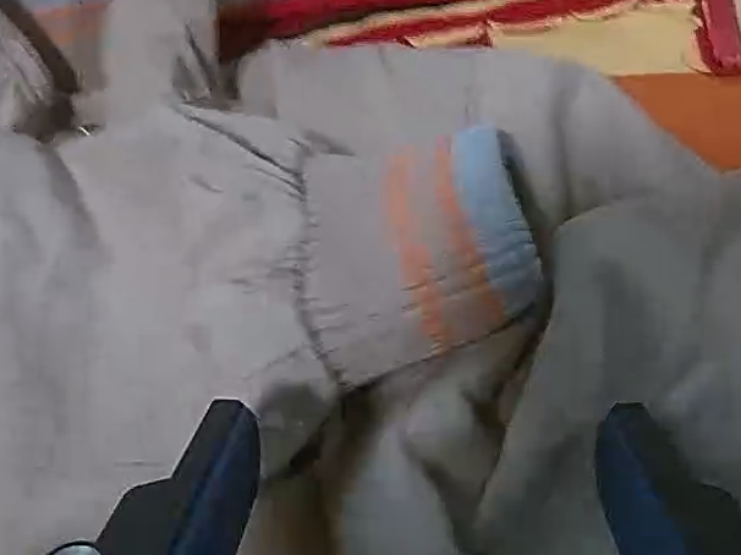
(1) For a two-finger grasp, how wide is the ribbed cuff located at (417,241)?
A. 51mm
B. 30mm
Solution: A.
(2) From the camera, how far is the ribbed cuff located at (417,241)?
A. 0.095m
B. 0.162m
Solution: B.
